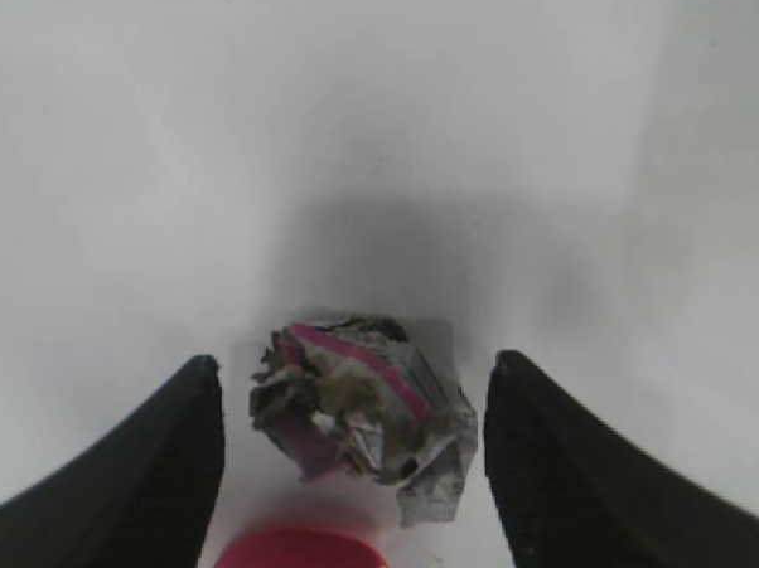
> How far away from the viewer does the crumpled paper ball at <362, 411> sit?
[A] 6.1 centimetres
[B] 10.5 centimetres
B
